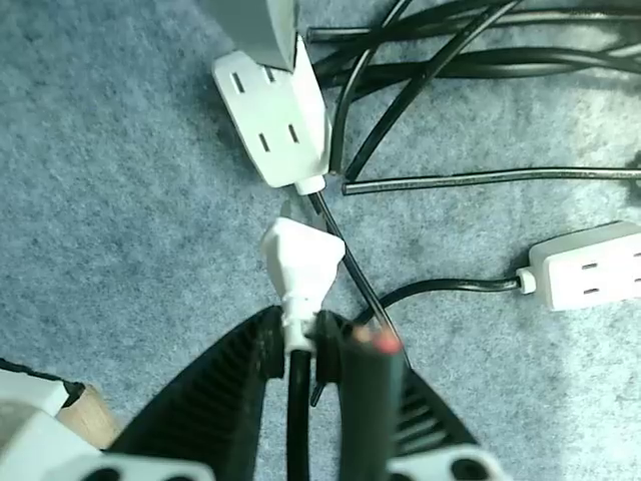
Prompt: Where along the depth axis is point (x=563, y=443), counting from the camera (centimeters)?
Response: That's 25.5 cm.

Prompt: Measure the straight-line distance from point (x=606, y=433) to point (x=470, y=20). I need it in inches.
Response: That's roughly 9.3 in.

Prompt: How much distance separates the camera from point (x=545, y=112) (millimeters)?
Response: That's 187 mm.

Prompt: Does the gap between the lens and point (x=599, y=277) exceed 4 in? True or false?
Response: true

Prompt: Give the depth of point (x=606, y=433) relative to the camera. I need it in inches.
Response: Roughly 10.1 in.

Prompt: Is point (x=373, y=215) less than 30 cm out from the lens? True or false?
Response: true

